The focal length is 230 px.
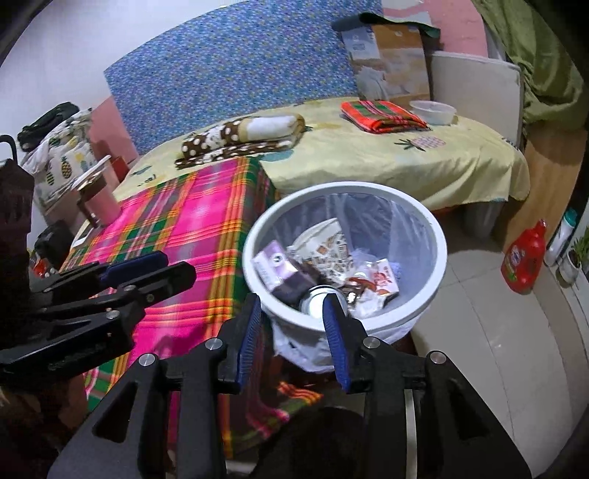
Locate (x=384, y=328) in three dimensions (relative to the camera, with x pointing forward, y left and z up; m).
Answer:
(0.166, -0.080, -0.068)

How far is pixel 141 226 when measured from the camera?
0.40m

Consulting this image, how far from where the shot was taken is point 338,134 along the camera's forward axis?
0.73m

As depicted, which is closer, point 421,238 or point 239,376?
point 239,376

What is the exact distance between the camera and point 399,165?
528 mm

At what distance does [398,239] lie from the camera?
1.029ft

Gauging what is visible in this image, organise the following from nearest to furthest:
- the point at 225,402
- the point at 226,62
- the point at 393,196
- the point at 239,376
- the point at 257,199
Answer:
the point at 239,376 < the point at 225,402 < the point at 393,196 < the point at 257,199 < the point at 226,62

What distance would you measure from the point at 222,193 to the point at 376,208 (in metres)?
0.27

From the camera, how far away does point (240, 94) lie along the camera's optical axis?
3.875ft

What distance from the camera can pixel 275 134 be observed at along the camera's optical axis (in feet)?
2.27

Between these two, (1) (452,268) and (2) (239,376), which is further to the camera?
(1) (452,268)

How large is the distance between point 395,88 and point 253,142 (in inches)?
30.80

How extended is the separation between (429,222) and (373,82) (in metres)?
1.11

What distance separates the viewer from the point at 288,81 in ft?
3.76

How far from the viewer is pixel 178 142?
1.20m

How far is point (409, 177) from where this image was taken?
0.54 meters

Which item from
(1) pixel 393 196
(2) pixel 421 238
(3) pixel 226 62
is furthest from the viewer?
(3) pixel 226 62

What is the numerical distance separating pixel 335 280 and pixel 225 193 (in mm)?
255

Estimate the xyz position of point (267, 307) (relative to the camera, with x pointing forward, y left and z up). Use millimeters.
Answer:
(208, 19, -59)

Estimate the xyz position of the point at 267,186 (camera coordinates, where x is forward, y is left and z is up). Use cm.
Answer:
(50.8, 4.8, 13.3)

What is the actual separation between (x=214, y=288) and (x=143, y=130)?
5.348 ft

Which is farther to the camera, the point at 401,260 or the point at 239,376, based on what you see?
the point at 401,260

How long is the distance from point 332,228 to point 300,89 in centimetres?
130.7
